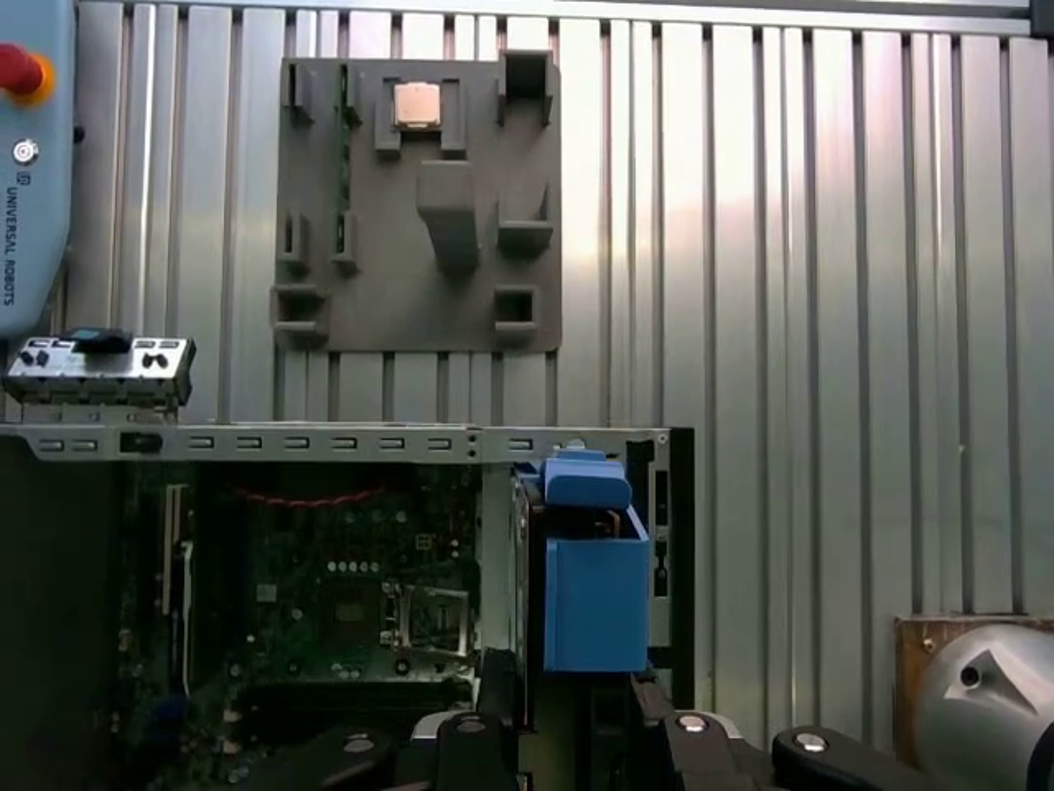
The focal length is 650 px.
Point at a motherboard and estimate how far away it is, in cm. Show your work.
Pixel: (302, 597)
Endpoints: (121, 627), (475, 627)
Apparent size = 475 - 121 = 354 px
Physical size ≈ 24.2 cm
Distance from the camera = focal length * physical size / apparent size = 650 * 24.2 / 354 = 44.4 cm
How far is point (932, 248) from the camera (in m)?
0.497
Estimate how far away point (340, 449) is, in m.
0.301
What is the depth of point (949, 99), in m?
0.504
